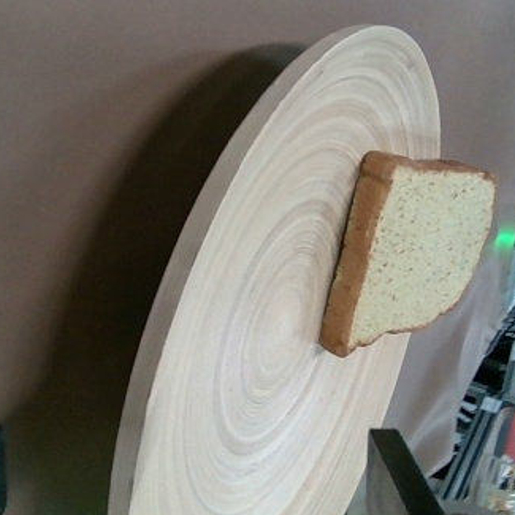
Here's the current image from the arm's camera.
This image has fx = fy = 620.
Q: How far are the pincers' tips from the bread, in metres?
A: Looks like 0.229 meters.
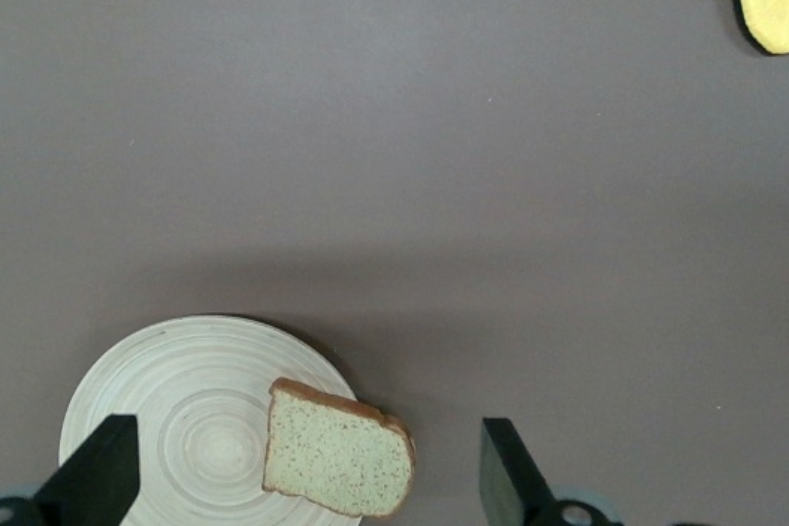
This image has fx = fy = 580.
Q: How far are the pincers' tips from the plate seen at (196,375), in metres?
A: Looks like 0.432 meters.
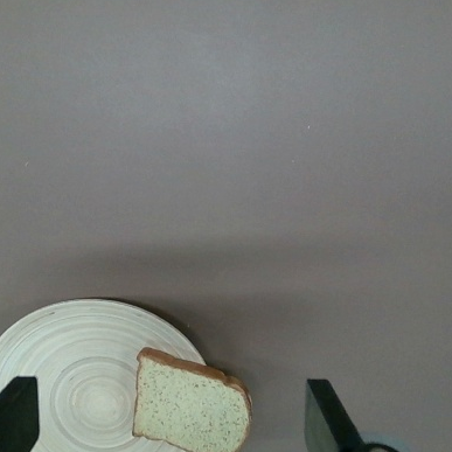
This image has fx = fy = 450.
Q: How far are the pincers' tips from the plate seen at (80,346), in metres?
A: Looks like 0.430 meters.
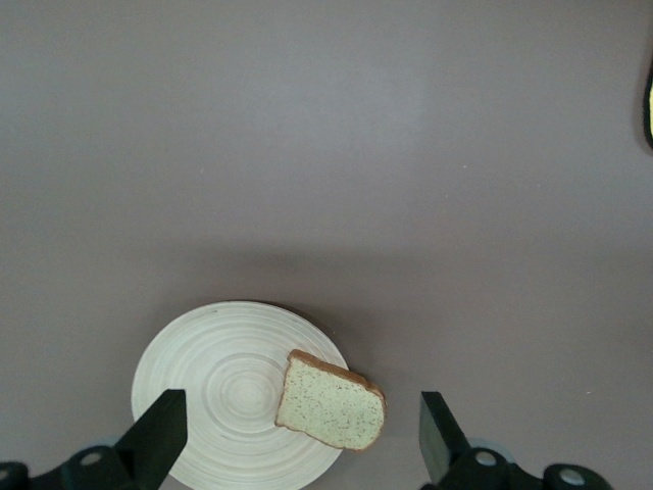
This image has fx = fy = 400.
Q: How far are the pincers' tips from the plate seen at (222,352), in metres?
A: Looks like 0.409 meters.
